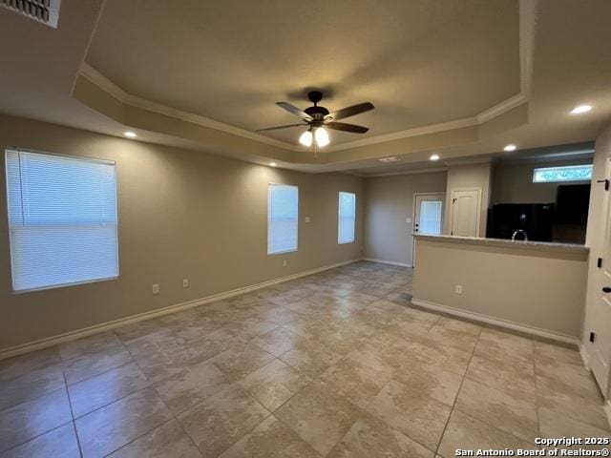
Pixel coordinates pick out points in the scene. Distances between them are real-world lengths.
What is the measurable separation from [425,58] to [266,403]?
9.75ft

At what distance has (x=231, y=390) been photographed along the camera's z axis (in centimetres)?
212

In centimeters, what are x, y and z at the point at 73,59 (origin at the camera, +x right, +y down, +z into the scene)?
(-141, -103, 154)

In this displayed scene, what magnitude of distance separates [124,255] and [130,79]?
208 centimetres

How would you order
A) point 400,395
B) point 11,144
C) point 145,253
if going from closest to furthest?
point 400,395 < point 11,144 < point 145,253

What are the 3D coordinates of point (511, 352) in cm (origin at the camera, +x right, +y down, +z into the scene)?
(223, 134, 274)

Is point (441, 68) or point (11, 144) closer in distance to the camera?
point (441, 68)

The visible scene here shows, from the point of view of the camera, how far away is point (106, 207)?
10.2 ft

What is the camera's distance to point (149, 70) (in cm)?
223

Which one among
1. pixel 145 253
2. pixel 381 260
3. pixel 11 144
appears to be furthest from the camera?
pixel 381 260

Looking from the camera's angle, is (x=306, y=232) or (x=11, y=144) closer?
(x=11, y=144)

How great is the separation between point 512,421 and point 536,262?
2.12m

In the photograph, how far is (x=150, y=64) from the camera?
2.14 m

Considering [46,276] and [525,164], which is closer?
[46,276]

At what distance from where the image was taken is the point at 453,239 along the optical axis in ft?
12.2

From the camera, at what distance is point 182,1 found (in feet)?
4.84

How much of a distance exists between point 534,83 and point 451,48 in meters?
0.61

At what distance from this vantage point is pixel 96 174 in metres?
3.03

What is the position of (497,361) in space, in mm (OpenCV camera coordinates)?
(1955, 1344, 2576)

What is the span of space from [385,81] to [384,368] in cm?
271

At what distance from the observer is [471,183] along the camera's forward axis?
5.24 metres

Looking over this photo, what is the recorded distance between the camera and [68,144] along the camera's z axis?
281 cm

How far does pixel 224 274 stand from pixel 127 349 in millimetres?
1798
